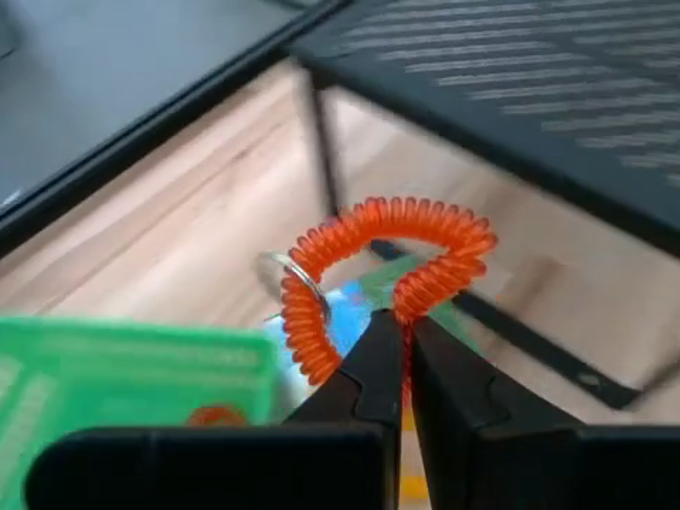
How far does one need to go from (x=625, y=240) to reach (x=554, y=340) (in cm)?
9.7

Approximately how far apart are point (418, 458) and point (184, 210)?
0.782 ft

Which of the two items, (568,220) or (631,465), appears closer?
(631,465)

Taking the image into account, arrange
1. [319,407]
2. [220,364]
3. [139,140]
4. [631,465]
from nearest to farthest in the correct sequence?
[631,465] < [319,407] < [220,364] < [139,140]

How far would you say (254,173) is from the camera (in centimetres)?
36.6

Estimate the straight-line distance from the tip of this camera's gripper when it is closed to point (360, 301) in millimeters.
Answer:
150

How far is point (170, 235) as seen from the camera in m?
0.336

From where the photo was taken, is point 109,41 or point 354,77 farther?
point 109,41

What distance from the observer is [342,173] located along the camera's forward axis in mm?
359

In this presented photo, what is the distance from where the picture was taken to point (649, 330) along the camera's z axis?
261mm

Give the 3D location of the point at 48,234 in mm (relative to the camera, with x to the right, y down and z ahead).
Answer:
(-214, -15, 346)

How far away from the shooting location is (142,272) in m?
0.318

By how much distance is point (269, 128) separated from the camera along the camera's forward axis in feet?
1.301

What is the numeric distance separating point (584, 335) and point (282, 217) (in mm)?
214

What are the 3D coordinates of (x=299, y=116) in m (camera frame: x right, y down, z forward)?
(-0.035, -0.120, 0.402)

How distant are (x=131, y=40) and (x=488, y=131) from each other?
2.383m

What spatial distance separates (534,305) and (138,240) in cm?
27.5

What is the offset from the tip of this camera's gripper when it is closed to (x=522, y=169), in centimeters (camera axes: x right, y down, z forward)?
(5.1, -5.1, 5.6)

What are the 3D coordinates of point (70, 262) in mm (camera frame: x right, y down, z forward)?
(-188, 5, 328)

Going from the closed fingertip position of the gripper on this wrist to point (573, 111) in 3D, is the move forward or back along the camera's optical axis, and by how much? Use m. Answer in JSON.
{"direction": "forward", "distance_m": 0.063}

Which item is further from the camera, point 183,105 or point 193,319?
point 183,105

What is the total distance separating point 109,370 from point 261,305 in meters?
0.092

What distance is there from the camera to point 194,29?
6.862 feet

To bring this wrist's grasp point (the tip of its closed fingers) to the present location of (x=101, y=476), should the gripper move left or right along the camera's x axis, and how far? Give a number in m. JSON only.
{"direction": "left", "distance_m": 0.034}

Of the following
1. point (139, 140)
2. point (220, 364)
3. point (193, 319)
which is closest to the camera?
point (220, 364)

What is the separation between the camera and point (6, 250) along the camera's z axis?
0.335 m

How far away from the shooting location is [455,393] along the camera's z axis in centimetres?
6.7
